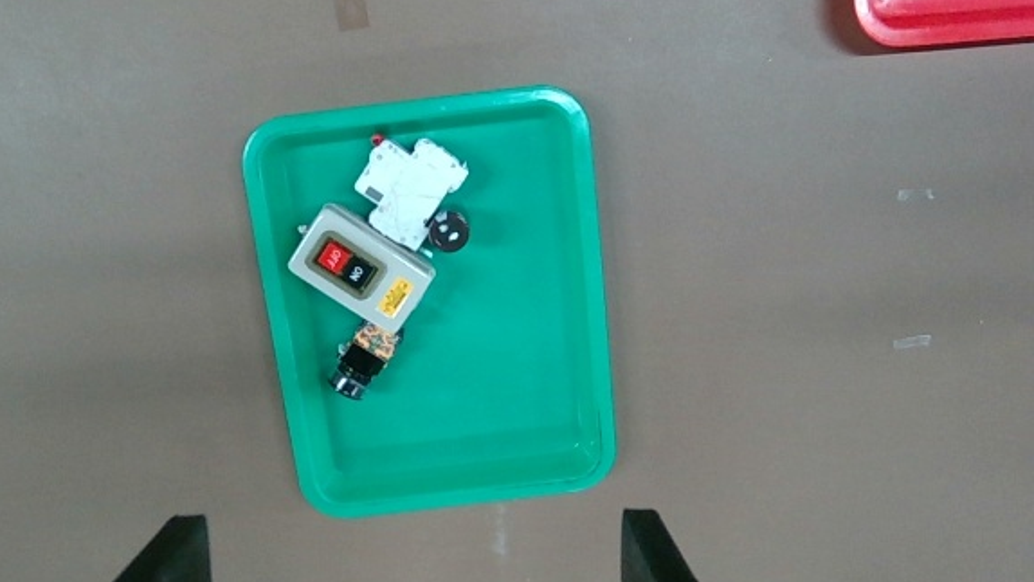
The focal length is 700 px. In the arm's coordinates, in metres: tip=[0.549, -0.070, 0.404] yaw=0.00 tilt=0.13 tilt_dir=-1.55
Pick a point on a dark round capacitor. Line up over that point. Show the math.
Dark round capacitor: at (447, 226)
Going straight down, the gripper lands at: (447, 242)
Error right in the picture ≈ 0.000 m
Error up in the picture ≈ 0.012 m
Picture right, in the arm's axes = (cos(yaw), sin(yaw)) = (cos(0.00), sin(0.00)) = (1.000, 0.000)
Picture up, in the arm's axes = (-sin(yaw), cos(yaw)) = (0.000, 1.000)
Move = error right · picture right + error up · picture up = 0.000 · (1.000, 0.000) + 0.012 · (0.000, 1.000) = (0.000, 0.012) m
Goal = tip + move = (0.549, -0.070) + (0.000, 0.012) = (0.549, -0.058) m
Length of the move = √(0.000² + 0.012²) = 0.012 m
Lined up to begin with (within 0.02 m)? 0.012 < 0.02, so yes
